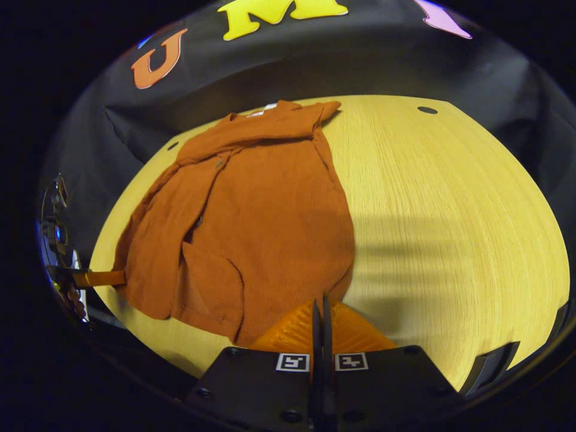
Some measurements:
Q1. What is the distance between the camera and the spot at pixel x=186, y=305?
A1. 17 cm

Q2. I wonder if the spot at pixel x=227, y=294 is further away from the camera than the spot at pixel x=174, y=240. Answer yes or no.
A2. No

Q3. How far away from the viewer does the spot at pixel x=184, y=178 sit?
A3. 33 cm

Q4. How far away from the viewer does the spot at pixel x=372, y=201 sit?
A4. 19 cm

